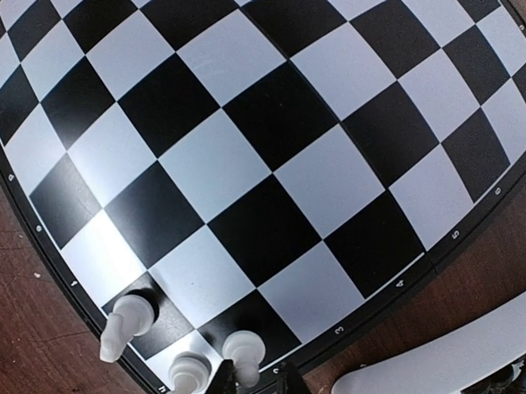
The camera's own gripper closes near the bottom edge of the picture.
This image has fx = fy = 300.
How far off is the board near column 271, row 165 from the hand's fingertips? -> Around 7.4 centimeters.
What planar nudge makes the fingers point straight at the white pawn near column 244, row 347? -> 0.4 centimeters to the left, 0.2 centimeters up.
hmm, the black pawn near column 476, row 392... left of my hand or right? -> Right.
End effector frame, image vertical: up or down toward the black pawn near column 476, row 392? -> Down.
what's the forward distance to the white pawn near column 244, row 347 from the fingertips along the approach axis -> Around 1.0 centimeters.
